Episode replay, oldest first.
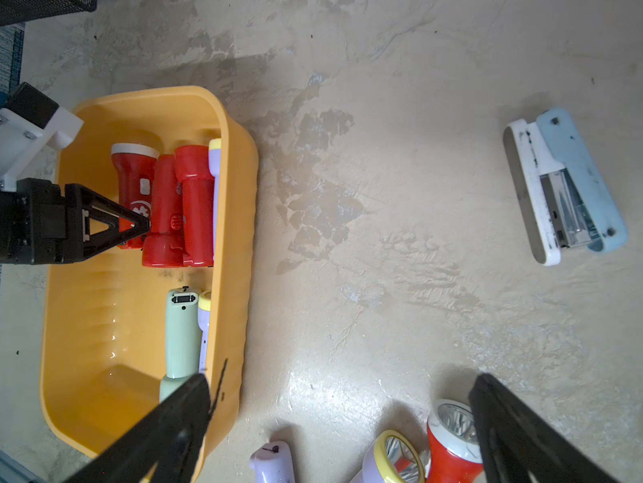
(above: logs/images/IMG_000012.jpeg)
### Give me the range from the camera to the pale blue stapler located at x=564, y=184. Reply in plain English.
Depth: 7.2 inches.

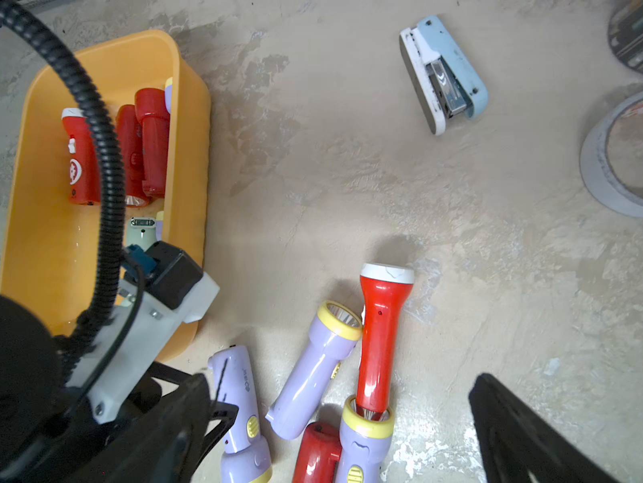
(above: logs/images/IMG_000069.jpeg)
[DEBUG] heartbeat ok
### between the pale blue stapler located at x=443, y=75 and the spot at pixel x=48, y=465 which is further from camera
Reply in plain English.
The pale blue stapler located at x=443, y=75 lies farther out.

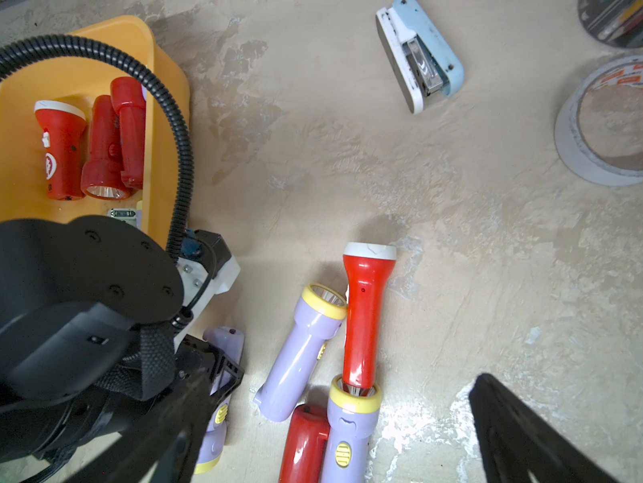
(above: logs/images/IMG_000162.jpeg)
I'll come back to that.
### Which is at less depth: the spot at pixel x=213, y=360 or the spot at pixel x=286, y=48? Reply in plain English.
The nearer one is the spot at pixel x=213, y=360.

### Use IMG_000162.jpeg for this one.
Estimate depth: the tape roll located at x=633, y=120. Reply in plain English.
8.2 inches or so.

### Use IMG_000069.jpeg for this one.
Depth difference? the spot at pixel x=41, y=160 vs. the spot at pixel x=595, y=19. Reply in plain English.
That's about 6.3 inches.

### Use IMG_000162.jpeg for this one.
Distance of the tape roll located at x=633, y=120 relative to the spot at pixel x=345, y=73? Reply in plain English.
That's roughly 10.5 inches.

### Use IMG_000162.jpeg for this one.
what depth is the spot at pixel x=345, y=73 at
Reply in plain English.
Depth: 11.7 inches.

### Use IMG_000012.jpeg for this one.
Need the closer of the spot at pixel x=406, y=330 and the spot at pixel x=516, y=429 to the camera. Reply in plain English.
The spot at pixel x=516, y=429 sits closer.

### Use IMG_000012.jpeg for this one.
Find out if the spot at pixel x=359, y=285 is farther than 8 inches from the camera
yes

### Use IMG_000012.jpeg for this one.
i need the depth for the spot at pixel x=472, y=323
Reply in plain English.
8.9 inches from the camera.

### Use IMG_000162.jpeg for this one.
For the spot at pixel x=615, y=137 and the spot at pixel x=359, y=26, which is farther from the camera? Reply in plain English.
Probably the spot at pixel x=359, y=26.

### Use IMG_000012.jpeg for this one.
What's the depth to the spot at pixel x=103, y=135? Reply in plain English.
The camera is 14.0 inches from the spot at pixel x=103, y=135.

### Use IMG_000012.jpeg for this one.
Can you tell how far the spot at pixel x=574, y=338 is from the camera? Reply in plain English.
Depth: 7.8 inches.

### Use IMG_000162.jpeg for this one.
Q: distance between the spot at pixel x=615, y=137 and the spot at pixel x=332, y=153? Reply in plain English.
That's roughly 10.0 inches.

